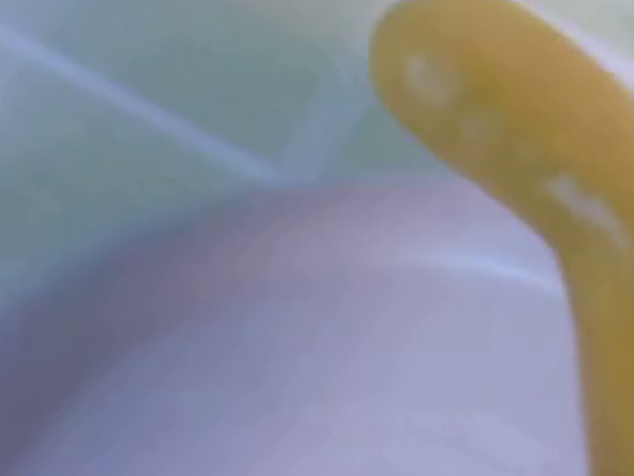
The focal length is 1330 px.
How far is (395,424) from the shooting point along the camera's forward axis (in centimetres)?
22.1

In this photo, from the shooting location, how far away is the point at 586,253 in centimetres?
13.0

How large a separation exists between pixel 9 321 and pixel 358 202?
0.06 metres

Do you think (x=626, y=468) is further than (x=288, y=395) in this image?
No

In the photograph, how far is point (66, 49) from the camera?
0.22m

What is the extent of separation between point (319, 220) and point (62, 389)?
0.05 metres

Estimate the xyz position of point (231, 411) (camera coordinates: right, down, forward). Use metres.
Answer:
(-0.014, 0.029, 0.217)

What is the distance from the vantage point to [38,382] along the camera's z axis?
0.21 m

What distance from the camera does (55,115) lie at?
0.22 m

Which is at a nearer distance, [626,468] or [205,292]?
[626,468]

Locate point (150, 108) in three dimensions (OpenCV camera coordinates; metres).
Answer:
(-0.027, -0.021, 0.217)

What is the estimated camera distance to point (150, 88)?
217 mm

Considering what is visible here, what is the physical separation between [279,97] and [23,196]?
0.146 feet

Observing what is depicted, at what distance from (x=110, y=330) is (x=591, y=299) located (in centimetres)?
10.6

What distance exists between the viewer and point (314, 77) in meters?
0.22

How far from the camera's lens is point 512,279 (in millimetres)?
221

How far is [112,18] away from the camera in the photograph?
8.53 inches

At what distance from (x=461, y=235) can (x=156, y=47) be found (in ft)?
0.19

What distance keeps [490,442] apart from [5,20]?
0.345 ft

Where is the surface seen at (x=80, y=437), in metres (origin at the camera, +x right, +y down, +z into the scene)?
(-0.039, 0.032, 0.214)
